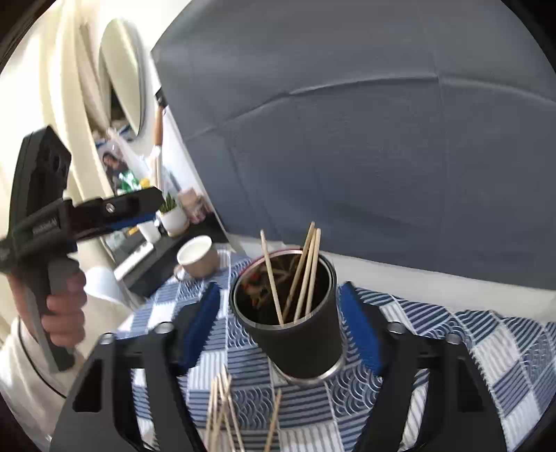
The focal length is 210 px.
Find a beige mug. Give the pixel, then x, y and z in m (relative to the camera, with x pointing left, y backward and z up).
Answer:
(198, 259), at (0.179, -0.461, -0.065)

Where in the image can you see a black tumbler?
[299,344]

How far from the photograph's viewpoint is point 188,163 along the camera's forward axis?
572 mm

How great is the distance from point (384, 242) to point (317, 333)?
0.229 m

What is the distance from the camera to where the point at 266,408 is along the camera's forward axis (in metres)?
0.222

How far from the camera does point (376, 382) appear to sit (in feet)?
0.684

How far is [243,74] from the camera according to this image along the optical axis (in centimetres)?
28.6

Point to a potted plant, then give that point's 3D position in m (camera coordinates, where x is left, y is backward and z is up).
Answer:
(172, 214), at (0.306, -0.572, 0.049)

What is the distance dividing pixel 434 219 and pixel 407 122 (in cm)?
14.3

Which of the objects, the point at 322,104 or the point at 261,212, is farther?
the point at 261,212

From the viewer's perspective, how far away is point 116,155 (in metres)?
0.862

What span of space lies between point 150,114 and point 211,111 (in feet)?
1.118

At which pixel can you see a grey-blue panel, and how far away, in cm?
(382, 139), 23.5 cm

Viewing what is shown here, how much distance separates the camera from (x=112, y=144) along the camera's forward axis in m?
0.829

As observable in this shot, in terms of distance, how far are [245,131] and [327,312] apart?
1.108 ft

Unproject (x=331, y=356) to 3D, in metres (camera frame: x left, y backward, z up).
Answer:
(-0.064, -0.219, -0.151)

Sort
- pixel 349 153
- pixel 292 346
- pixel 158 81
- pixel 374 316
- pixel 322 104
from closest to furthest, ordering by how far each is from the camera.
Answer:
pixel 374 316, pixel 292 346, pixel 322 104, pixel 349 153, pixel 158 81

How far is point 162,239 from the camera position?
2.022 ft

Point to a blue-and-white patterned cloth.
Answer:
[487, 347]

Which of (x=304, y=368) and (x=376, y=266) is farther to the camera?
(x=376, y=266)

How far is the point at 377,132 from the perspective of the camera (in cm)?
23.5

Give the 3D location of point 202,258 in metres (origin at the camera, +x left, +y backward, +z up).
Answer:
(0.172, -0.466, -0.063)
